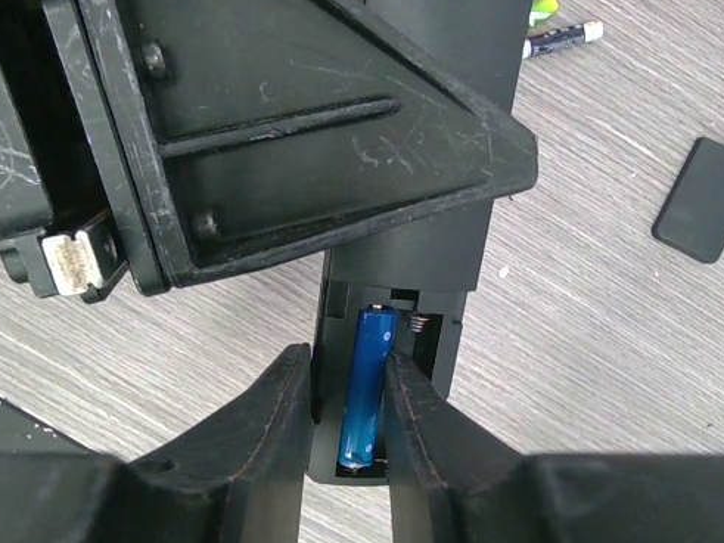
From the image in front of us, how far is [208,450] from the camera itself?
0.081m

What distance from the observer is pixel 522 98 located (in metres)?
0.293

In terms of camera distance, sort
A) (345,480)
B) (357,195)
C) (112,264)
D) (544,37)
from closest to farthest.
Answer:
(112,264), (357,195), (345,480), (544,37)

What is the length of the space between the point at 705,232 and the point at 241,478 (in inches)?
11.82

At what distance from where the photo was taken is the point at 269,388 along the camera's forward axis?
0.112m

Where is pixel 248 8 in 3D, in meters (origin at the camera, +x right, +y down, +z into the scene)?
(-0.021, -0.047, 0.105)

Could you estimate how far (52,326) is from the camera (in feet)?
0.938

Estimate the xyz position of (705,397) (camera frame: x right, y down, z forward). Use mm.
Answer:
(184, 68, 306)

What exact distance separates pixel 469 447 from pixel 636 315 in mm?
252

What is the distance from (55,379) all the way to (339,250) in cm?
22.5

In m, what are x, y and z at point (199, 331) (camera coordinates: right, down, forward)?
(-0.082, 0.030, 0.290)

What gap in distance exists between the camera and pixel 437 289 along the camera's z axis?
137mm

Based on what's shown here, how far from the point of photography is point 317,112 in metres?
0.109

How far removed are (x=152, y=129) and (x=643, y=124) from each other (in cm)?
27.4

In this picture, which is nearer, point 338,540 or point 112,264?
point 112,264

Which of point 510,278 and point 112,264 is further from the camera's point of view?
point 510,278

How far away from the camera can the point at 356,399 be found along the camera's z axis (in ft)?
0.454

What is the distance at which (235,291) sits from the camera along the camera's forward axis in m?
0.290

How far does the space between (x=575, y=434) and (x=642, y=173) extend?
140 mm

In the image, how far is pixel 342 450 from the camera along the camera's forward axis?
142 mm

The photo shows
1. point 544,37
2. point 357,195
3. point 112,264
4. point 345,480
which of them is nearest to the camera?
point 112,264

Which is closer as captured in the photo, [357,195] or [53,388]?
[357,195]

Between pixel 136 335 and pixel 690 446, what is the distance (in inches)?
11.74
